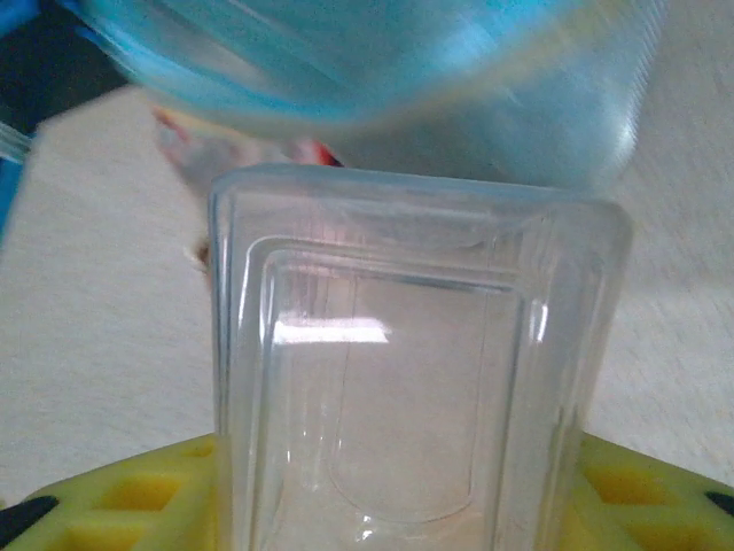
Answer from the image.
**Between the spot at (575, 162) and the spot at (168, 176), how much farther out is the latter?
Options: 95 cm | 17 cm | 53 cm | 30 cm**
30 cm

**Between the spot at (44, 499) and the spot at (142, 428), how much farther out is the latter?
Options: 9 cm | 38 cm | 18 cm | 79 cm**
38 cm

